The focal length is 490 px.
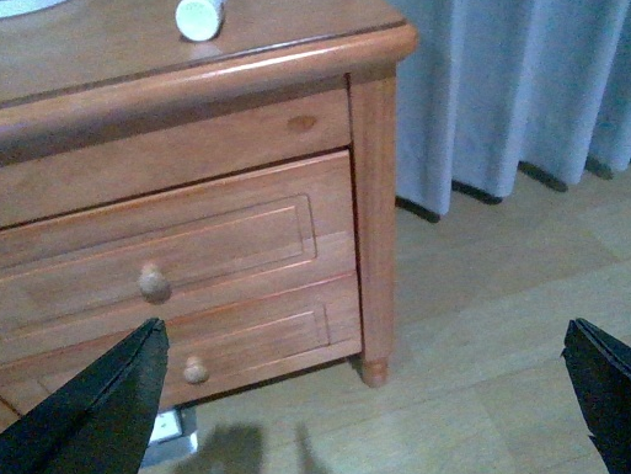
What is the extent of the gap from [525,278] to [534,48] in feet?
1.180

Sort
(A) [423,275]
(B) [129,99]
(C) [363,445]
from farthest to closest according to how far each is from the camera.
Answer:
(A) [423,275]
(C) [363,445]
(B) [129,99]

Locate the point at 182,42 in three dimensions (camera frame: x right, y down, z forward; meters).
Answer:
(-0.096, -0.140, 0.350)

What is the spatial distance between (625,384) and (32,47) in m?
0.442

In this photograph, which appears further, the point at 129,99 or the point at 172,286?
the point at 172,286

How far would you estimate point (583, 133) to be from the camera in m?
0.839

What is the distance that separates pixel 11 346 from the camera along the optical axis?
0.447 meters

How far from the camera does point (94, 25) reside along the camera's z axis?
0.408 m

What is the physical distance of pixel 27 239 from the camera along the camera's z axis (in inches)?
14.87

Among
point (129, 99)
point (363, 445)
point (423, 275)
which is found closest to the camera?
point (129, 99)

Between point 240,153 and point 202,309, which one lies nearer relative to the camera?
point 240,153

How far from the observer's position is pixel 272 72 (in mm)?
327

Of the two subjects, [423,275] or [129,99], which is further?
[423,275]

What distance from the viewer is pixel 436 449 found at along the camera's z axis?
2.023 feet

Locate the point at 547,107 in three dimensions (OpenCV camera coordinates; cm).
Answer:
(41.1, -22.8, 85.1)

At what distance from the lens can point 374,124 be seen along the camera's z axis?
389 millimetres

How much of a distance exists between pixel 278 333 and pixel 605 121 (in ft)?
2.413

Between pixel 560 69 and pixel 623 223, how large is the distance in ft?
0.986

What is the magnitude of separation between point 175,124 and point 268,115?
0.067 metres

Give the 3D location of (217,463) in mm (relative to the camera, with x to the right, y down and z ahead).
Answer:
(-126, 291, 633)

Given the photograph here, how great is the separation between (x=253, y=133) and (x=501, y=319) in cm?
54.2

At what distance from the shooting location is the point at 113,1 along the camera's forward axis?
1.502 ft

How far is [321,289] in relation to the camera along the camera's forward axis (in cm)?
50.5
